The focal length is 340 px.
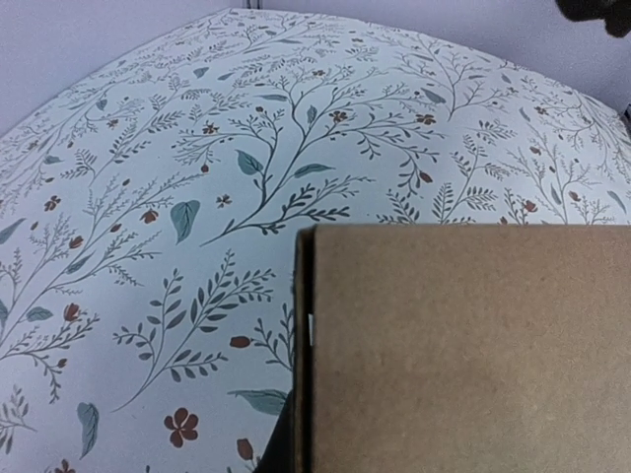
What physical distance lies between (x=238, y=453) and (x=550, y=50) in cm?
59.4

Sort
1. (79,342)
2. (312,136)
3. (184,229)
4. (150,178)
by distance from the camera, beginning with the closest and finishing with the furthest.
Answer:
1. (79,342)
2. (184,229)
3. (150,178)
4. (312,136)

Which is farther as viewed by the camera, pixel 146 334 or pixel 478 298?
pixel 146 334

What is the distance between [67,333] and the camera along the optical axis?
144mm

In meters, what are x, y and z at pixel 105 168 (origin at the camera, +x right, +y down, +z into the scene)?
(-0.166, -0.051, 0.231)

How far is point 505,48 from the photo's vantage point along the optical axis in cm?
41.2

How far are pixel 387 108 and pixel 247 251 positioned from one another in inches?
7.20

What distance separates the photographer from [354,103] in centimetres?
28.0

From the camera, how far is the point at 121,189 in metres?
0.214

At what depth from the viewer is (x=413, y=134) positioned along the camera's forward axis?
9.90 inches

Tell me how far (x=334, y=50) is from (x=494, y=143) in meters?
0.227

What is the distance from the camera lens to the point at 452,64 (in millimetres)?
357

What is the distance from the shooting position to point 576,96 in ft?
1.114

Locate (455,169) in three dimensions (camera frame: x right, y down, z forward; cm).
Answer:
(10.2, -4.4, 22.4)

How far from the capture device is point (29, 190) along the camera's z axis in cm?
21.9

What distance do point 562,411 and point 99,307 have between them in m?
0.195

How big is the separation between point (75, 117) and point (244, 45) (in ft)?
0.750

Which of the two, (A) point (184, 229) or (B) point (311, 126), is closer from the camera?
(A) point (184, 229)

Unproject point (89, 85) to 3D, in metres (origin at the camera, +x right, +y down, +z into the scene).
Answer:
(-0.295, -0.193, 0.347)

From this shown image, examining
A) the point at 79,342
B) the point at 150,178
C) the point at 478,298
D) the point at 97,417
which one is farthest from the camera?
the point at 150,178

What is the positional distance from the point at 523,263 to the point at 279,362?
11.5 cm

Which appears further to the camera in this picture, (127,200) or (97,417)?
(127,200)

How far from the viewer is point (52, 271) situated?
16.8 centimetres
